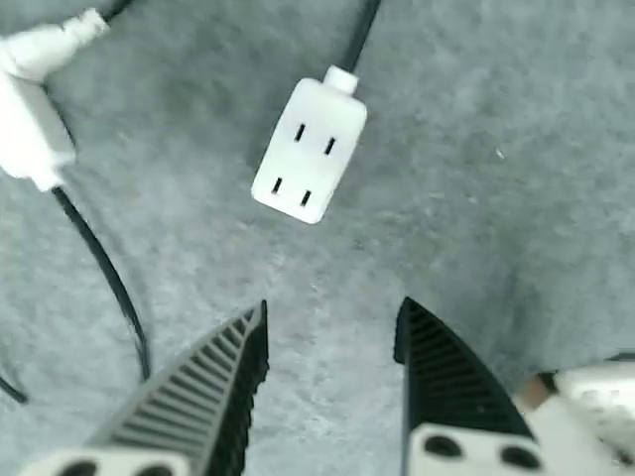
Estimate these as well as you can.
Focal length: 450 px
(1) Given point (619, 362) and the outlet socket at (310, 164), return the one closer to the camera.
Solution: The outlet socket at (310, 164), I think.
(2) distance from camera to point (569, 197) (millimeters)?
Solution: Close to 187 mm.
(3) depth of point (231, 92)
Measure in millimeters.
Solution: It's 184 mm away.
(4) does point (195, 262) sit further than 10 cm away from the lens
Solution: Yep.
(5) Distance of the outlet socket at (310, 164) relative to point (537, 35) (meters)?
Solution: About 0.099 m.
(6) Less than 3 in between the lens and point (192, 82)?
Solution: Nope.
